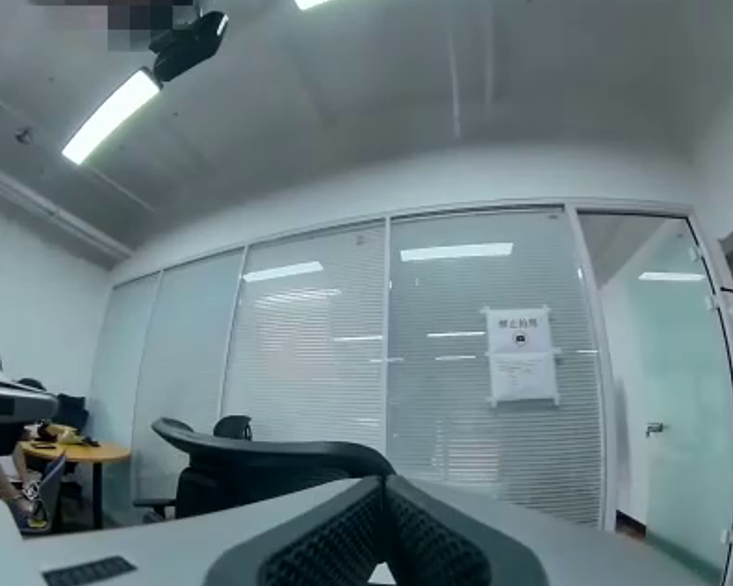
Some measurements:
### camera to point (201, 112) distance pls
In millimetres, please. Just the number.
2008

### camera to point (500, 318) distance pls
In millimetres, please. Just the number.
1277

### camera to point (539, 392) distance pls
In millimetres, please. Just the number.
1092

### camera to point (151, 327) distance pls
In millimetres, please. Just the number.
2017

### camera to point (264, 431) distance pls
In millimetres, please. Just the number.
1381

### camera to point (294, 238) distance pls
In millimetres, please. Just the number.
1852

